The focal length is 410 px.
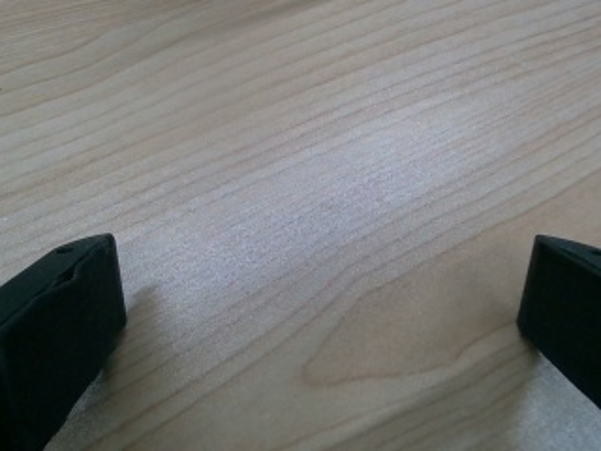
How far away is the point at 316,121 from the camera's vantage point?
12.5 centimetres

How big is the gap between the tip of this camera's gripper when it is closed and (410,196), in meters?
0.03

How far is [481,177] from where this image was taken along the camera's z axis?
0.12 m

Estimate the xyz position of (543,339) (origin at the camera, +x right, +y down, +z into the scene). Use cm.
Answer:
(5.0, 2.3, 8.5)

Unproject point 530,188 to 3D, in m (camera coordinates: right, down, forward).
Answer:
(0.065, -0.010, 0.118)

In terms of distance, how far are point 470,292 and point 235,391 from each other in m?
0.06

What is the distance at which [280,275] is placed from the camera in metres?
0.10

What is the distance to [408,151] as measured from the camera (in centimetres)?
12.2

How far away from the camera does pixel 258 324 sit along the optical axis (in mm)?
97

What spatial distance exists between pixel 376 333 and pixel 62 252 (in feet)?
0.23

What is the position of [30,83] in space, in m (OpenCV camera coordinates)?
(-0.087, -0.046, 0.126)

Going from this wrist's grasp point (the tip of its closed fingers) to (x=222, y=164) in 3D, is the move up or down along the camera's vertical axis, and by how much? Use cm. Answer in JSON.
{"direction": "up", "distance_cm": 2.4}

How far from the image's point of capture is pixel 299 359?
9.4 cm

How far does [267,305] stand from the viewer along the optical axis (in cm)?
9.9

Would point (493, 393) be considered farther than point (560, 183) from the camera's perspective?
No

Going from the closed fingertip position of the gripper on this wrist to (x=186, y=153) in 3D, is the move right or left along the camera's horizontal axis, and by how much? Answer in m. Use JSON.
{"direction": "left", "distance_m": 0.038}

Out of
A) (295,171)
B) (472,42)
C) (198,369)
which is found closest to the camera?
(198,369)

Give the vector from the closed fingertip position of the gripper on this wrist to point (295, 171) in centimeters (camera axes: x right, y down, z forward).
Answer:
(-0.6, -2.2, 0.3)

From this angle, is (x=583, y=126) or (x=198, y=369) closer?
(x=198, y=369)

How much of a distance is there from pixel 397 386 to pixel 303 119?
0.08 meters

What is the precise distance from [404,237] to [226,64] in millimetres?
81

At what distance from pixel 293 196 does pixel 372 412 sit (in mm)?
57

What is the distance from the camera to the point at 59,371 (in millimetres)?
65

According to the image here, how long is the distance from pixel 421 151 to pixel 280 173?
0.04m

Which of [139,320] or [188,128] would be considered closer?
[139,320]

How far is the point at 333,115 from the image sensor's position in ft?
0.41

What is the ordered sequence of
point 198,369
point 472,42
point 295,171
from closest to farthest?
point 198,369
point 295,171
point 472,42
